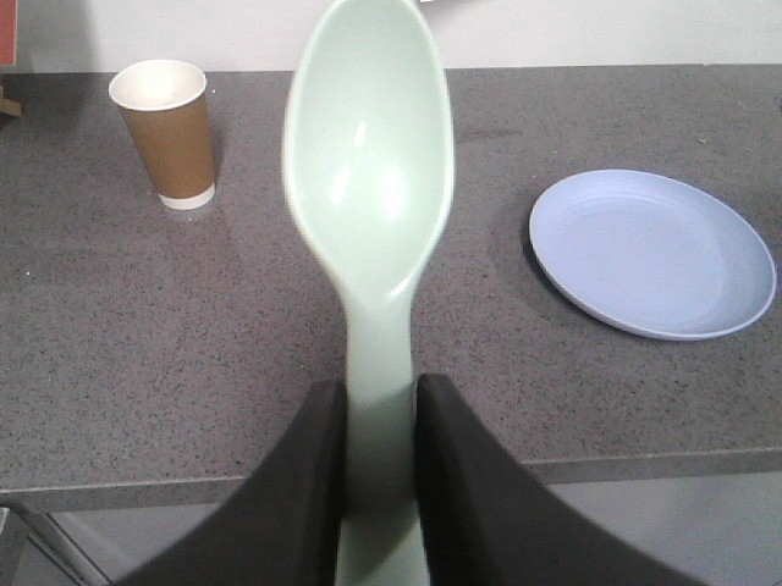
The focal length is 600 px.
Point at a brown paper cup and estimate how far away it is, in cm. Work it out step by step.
Pixel: (168, 132)
Edges: (137, 149), (209, 113)
Span in the image = √((209 − 137)² + (149 − 113)²) = 80 px
Actual span ≈ 7.7 cm
Distance from the camera = focal length × actual span ÷ span in the image = 600 × 7.7 ÷ 80 = 57.8 cm
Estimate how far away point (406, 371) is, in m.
0.123
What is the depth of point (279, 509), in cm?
7.3
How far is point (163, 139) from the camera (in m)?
0.565
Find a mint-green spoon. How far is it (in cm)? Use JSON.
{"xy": [370, 170], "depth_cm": 14.7}
